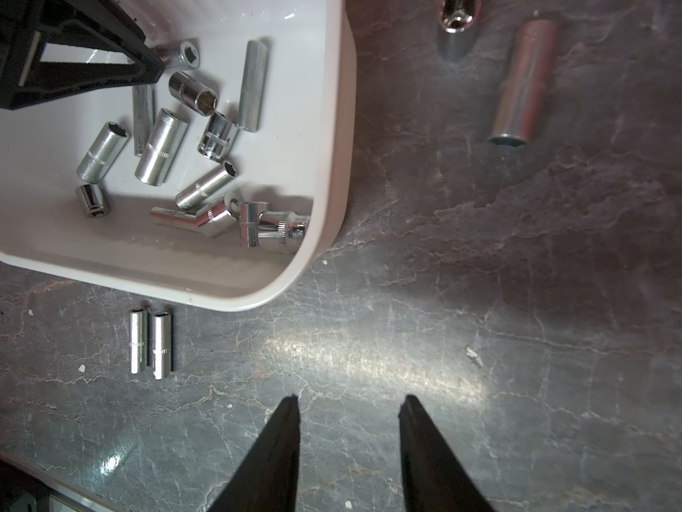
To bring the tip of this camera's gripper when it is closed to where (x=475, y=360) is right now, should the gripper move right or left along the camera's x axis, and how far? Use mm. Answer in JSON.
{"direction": "right", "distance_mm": 73}

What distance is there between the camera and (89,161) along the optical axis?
222mm

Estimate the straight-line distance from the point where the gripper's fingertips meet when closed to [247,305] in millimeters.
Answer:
57

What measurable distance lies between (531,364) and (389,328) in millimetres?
76

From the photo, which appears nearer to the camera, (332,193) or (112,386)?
(332,193)

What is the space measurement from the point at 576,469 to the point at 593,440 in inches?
0.70

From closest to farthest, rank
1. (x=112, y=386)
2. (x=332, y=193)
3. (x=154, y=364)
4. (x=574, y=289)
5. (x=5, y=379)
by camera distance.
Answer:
(x=332, y=193) → (x=574, y=289) → (x=154, y=364) → (x=112, y=386) → (x=5, y=379)

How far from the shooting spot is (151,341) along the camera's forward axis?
235 mm

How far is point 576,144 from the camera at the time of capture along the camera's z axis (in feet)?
0.442

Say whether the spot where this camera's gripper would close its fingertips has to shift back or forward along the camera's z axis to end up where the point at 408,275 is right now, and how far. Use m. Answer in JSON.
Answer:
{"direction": "forward", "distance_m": 0.070}

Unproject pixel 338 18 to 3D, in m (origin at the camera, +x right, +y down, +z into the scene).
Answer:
(-0.001, -0.077, 0.099)

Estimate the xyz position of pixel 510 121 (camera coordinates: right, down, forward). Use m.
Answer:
(0.077, -0.056, 0.128)

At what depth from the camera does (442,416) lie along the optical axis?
0.168 metres

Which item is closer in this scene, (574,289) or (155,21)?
(574,289)

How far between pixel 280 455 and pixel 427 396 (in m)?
0.121

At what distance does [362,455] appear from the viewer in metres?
0.187

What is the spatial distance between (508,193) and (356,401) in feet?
0.474

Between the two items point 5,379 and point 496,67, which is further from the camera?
point 5,379

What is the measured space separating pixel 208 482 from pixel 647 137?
0.341 metres

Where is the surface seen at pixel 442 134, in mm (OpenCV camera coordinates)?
(55, -61, 153)

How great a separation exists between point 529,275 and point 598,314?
0.035 metres

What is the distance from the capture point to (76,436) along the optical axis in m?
0.280

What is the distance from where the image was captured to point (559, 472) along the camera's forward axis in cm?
15.1

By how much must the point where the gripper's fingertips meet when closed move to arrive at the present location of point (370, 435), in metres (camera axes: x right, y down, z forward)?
(0.017, 0.057, 0.088)

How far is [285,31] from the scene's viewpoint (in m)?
0.175

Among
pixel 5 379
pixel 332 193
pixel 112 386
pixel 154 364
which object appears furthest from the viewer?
pixel 5 379

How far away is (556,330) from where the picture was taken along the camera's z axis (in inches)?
5.72
